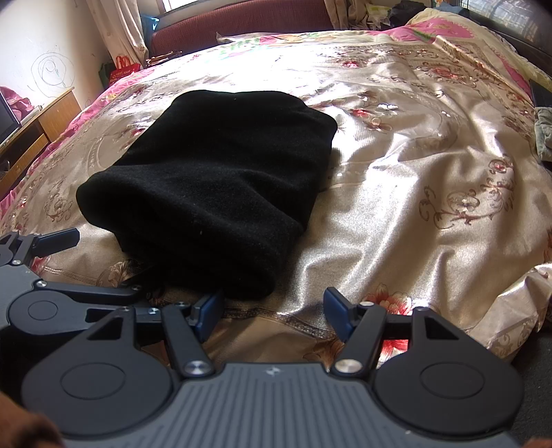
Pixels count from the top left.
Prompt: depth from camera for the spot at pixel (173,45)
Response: 170.3 centimetres

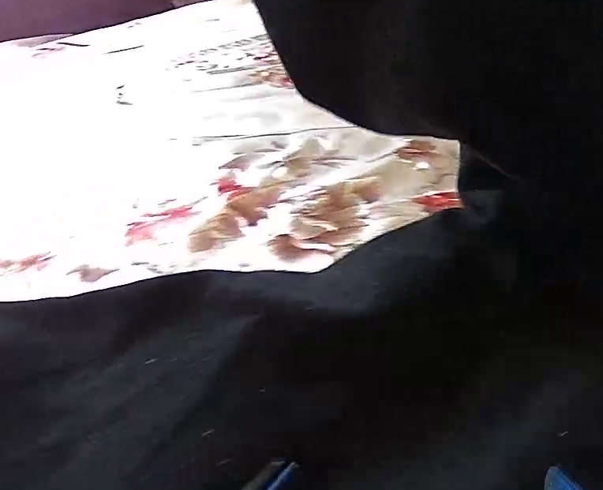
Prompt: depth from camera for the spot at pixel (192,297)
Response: 23.4 centimetres

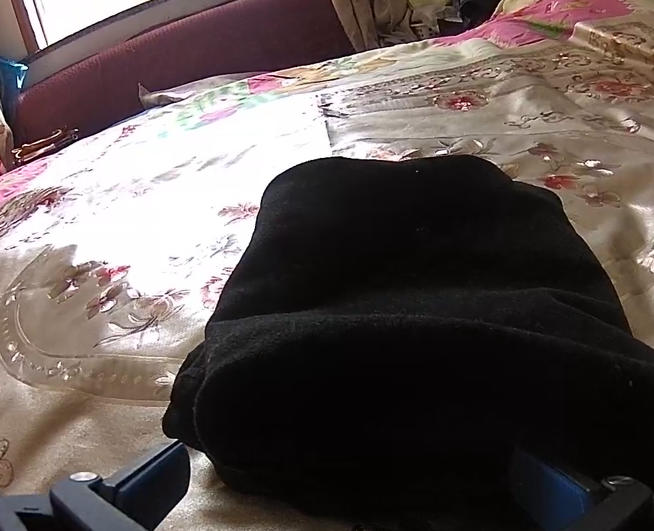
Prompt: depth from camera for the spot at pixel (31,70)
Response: 197.0 centimetres

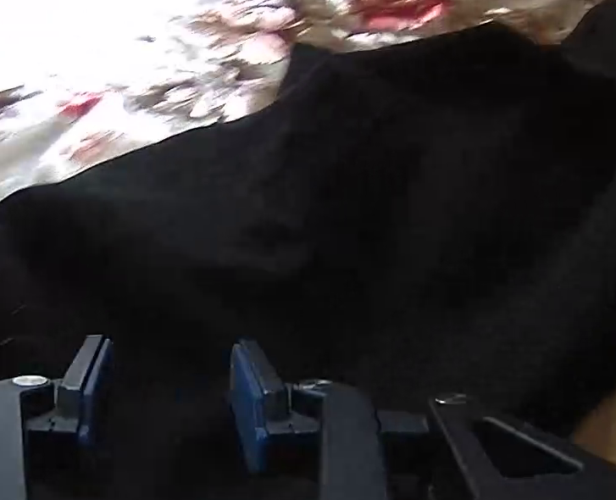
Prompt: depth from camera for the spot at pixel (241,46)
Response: 42.1 centimetres

